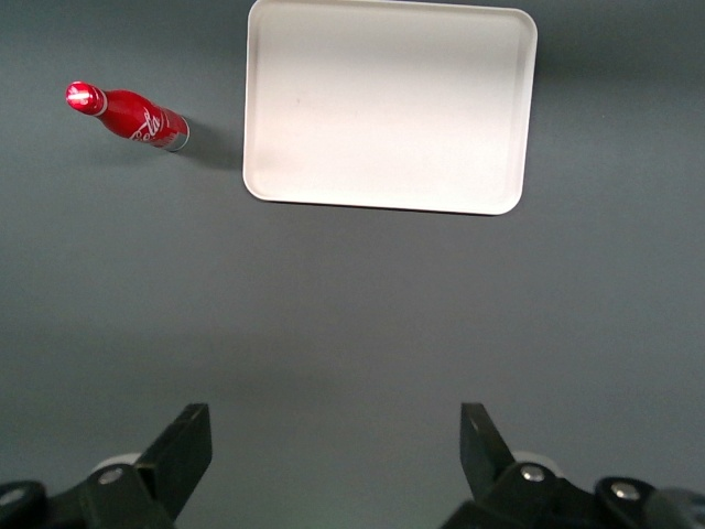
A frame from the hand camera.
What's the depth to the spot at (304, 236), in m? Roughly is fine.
About 0.59 meters
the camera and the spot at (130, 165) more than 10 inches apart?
Yes
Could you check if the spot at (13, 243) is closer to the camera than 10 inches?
No
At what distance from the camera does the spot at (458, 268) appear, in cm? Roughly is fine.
About 59 centimeters
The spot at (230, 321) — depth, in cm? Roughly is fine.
About 60 centimeters
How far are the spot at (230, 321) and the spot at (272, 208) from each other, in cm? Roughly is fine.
About 17 centimeters
